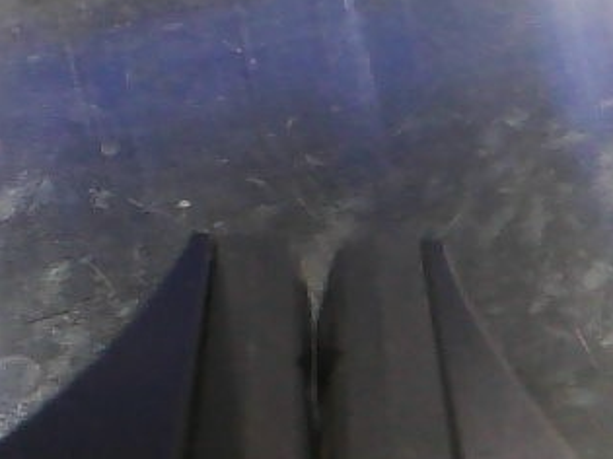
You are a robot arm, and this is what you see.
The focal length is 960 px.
Operator: camera-to-spot at <612, 90> minus camera-to-spot at <382, 347>?
Robot: 0.32 m, approximately.
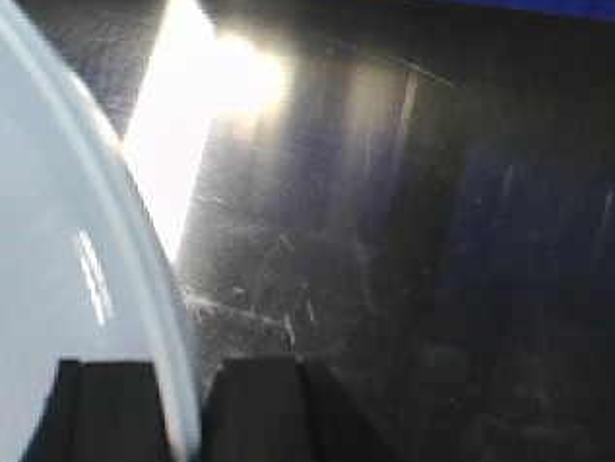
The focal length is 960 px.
Operator: camera-to-spot at <375, 185> minus camera-to-spot at <330, 329>?
Robot: 0.06 m, approximately.
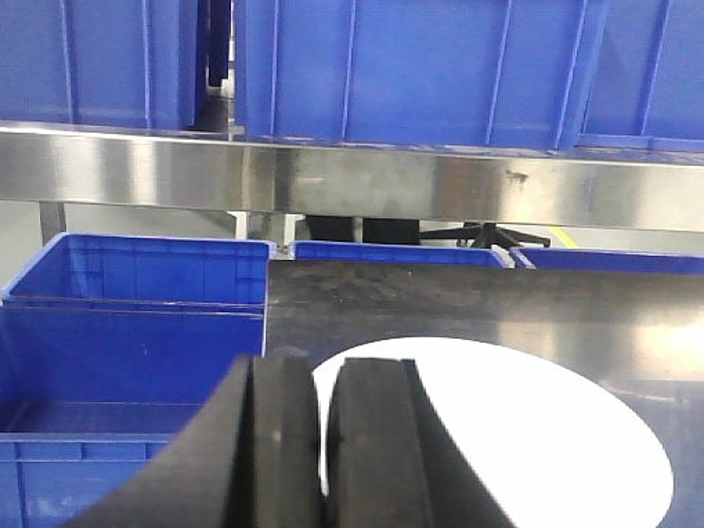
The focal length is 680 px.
Operator: camera-to-spot at <173, 339> minus camera-to-spot at <589, 491>?
Robot: 0.86 m, approximately.
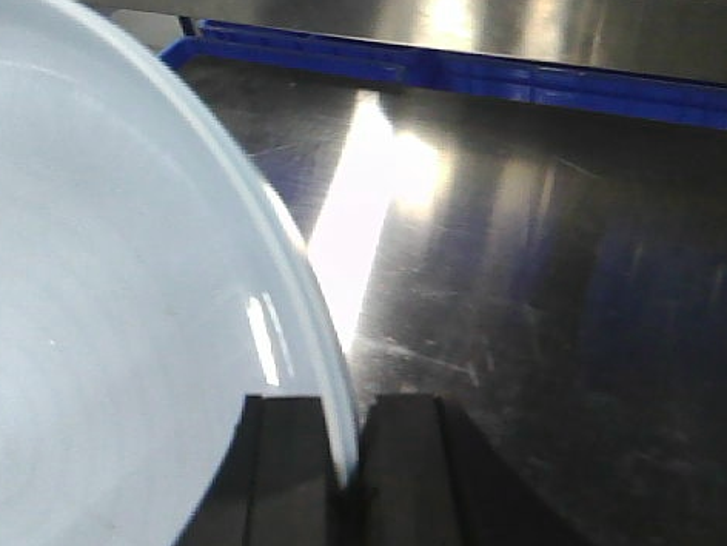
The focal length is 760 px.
Operator: camera-to-spot at <533, 34> minus camera-to-spot at <14, 369>?
Robot: 0.35 m, approximately.
